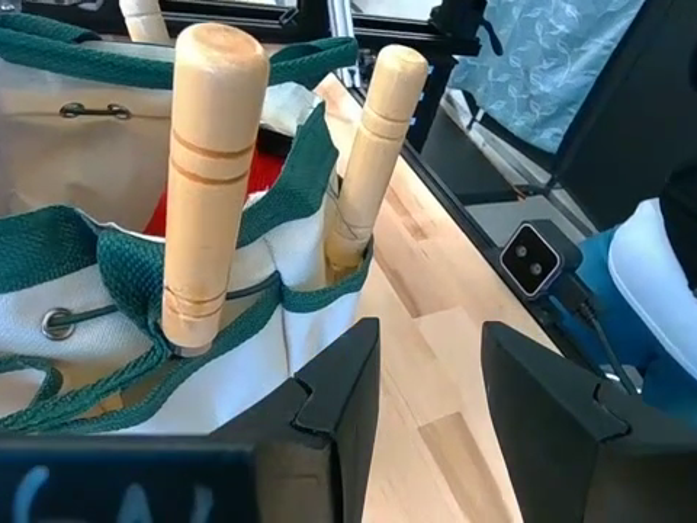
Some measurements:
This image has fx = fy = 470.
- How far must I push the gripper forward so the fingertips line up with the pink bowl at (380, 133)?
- This image doesn't seem to have a pink bowl in it.
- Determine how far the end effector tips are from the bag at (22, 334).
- 11.8 cm, roughly.
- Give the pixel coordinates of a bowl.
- I can't tell, because I don't see any bowl.
